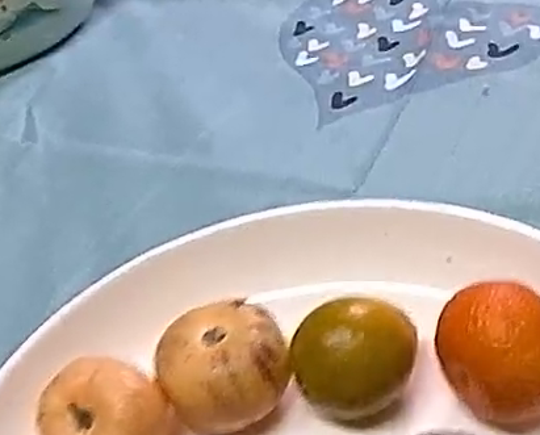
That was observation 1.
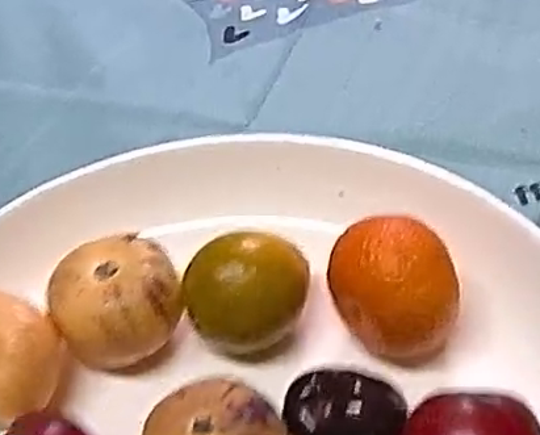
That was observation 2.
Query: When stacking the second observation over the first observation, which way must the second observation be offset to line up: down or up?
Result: down
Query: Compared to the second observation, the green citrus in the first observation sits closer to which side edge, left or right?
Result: right
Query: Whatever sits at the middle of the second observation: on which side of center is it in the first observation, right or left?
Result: right
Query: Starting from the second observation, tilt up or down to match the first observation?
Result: up
